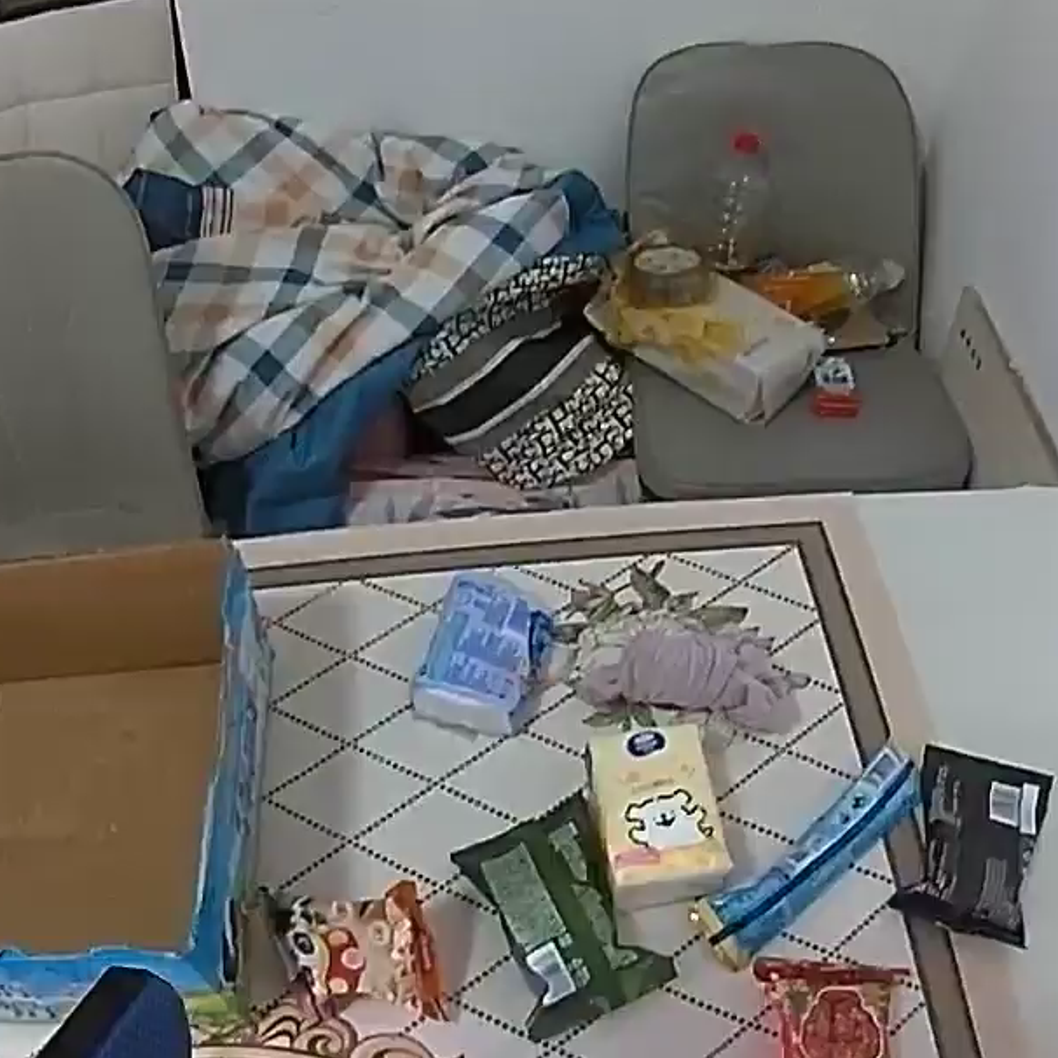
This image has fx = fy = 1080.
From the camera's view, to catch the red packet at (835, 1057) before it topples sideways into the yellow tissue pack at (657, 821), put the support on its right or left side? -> left
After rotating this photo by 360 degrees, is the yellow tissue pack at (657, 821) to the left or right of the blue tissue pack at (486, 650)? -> right
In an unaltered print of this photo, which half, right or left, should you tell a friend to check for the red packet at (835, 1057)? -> right
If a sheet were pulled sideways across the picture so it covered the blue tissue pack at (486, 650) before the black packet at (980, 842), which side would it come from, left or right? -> left
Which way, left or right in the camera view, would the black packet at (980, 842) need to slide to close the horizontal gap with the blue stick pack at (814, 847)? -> left
